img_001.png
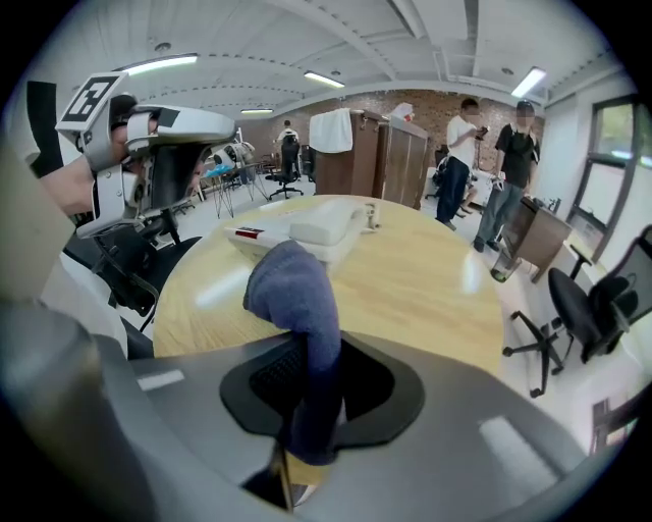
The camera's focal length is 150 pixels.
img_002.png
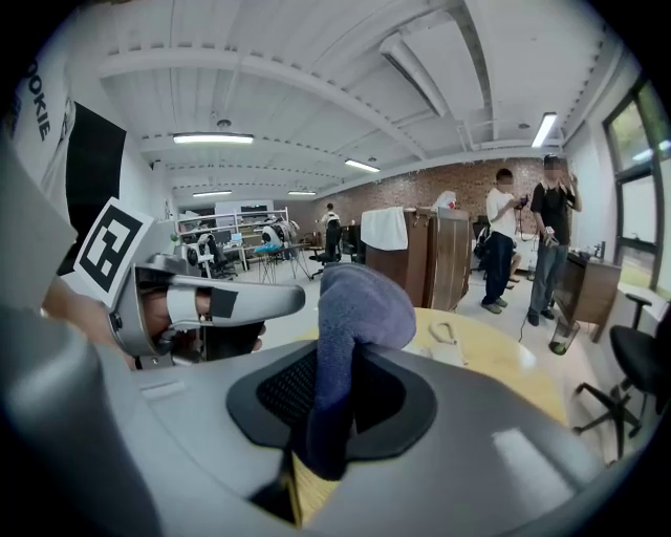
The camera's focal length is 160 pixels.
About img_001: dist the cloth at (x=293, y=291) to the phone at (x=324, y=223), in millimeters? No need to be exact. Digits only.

69

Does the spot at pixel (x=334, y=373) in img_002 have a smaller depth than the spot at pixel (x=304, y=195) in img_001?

Yes.

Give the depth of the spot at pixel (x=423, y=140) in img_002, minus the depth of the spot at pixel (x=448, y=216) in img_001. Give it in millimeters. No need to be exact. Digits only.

1114

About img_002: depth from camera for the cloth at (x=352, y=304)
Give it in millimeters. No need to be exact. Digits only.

96

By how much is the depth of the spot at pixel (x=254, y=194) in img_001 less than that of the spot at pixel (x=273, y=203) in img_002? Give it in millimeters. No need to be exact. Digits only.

2039

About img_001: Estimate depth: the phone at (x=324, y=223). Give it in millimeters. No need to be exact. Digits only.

138

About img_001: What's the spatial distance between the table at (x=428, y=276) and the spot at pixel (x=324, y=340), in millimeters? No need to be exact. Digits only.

183

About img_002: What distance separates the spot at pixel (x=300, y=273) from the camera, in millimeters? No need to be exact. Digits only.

3584

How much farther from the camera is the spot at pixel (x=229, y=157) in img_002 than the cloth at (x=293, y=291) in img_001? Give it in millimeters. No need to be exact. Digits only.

2713

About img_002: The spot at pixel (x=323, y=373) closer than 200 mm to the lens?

Yes.

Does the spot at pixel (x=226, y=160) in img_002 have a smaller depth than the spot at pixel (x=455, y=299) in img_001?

No.

